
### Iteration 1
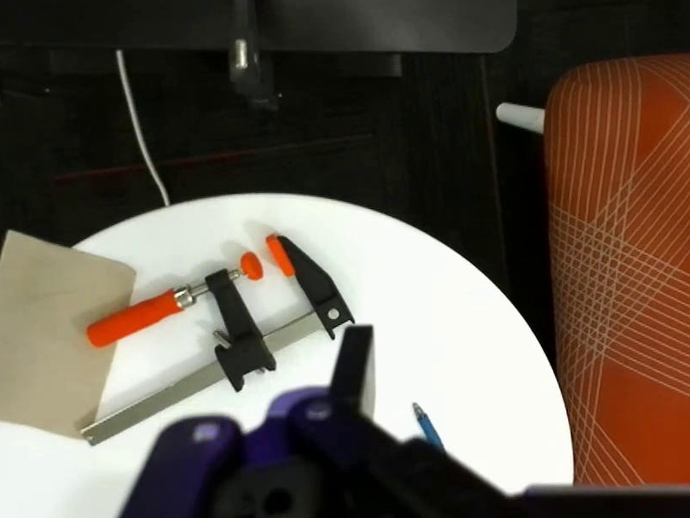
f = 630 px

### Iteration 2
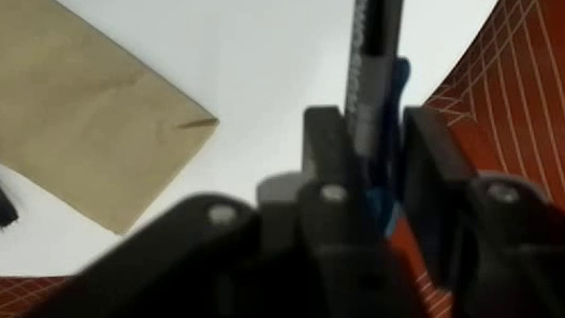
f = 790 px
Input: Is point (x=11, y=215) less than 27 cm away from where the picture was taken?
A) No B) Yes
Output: A)
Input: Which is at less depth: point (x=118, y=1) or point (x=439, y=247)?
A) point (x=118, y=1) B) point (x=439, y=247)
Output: B)
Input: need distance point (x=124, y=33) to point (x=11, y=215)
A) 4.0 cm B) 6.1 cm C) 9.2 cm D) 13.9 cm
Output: D)
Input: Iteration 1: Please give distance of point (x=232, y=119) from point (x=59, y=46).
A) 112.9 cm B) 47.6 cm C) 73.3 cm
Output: C)
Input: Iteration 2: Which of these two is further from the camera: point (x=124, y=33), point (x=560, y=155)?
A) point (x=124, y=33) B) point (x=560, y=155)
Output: B)
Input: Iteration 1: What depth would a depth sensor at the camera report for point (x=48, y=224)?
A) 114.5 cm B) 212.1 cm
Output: A)
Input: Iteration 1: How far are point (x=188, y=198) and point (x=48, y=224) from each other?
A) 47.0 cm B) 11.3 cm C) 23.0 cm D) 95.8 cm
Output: C)
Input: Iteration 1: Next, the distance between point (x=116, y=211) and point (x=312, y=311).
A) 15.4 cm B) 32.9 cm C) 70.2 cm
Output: C)
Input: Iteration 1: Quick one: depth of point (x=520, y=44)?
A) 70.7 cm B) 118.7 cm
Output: B)
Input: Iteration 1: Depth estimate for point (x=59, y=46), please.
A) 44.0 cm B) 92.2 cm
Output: A)
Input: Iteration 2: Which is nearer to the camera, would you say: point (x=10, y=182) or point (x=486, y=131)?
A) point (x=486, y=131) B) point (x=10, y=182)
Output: B)
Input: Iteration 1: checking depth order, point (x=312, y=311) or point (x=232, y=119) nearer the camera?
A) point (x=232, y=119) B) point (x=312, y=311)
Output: B)
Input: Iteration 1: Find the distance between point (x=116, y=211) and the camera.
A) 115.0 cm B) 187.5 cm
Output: A)
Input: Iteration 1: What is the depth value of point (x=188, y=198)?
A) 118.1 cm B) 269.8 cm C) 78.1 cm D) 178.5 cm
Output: A)
